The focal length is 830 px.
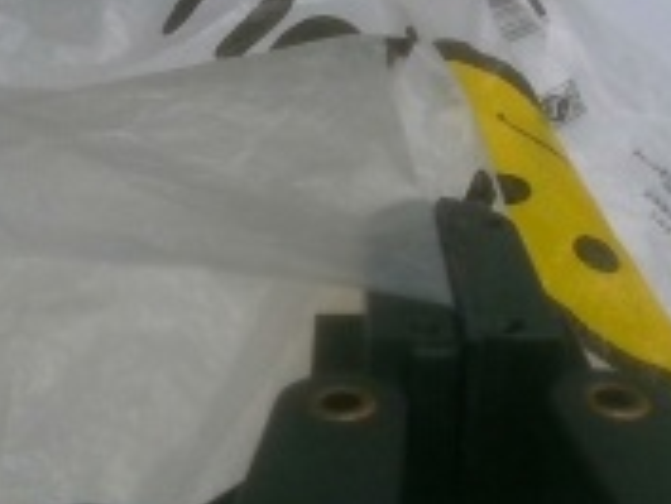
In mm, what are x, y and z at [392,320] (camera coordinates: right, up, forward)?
(6, -7, 87)

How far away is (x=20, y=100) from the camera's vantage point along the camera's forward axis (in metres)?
0.267

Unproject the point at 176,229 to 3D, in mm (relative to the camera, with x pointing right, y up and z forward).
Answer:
(-49, 7, 255)

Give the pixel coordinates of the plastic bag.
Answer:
(126,138)

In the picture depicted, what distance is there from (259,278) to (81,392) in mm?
62

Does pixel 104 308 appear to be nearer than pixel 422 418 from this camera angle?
No

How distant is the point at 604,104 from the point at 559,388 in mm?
281

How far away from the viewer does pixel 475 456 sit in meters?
0.082

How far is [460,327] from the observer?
3.38 inches

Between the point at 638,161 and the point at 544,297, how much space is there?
9.85 inches

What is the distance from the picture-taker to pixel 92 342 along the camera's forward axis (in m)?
0.244

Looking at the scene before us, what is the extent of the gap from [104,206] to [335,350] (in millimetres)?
183

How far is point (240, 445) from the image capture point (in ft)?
0.775

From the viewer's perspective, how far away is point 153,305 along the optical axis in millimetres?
253

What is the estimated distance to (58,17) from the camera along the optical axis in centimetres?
27.9

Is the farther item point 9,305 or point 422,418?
point 9,305

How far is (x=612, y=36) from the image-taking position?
13.96 inches

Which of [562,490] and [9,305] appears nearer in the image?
[562,490]
